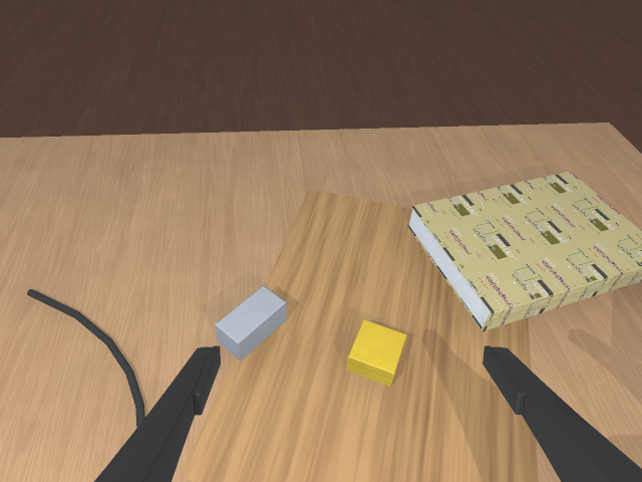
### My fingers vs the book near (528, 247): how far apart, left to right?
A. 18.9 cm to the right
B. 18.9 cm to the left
A

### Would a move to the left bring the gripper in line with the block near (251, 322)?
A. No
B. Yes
B

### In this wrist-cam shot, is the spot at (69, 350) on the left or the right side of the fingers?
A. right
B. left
B

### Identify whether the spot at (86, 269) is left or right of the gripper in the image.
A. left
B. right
A

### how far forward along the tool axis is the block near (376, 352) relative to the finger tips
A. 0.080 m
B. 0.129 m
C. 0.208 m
C

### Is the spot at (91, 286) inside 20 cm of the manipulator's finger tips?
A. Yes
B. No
B

